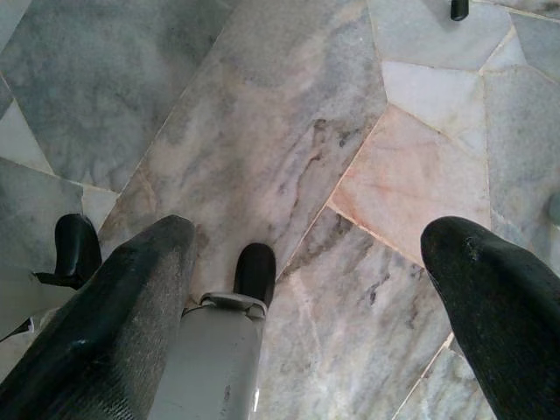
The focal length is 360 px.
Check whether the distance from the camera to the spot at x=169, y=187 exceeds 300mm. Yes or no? Yes.
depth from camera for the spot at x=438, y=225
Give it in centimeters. 9.4cm.
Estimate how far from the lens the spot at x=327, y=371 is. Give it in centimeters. 64.9cm.
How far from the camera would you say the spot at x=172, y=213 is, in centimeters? 64.5cm.
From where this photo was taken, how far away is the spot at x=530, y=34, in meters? 0.626m.
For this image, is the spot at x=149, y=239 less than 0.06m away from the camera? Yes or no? No.
